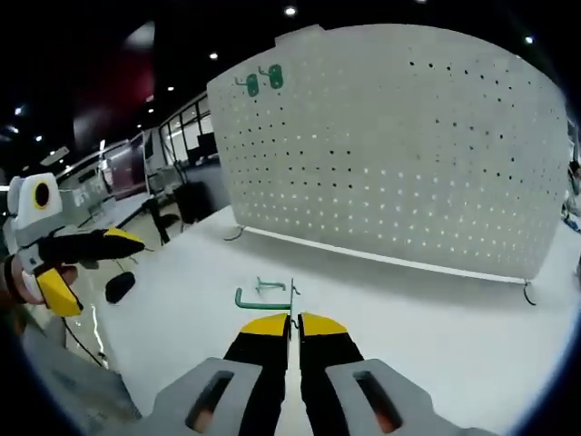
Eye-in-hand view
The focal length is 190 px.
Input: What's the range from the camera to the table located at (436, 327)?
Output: Its depth is about 17.0 cm.
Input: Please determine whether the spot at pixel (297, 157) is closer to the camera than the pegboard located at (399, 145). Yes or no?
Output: No
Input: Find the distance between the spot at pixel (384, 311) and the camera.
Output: Depth: 21.9 cm.
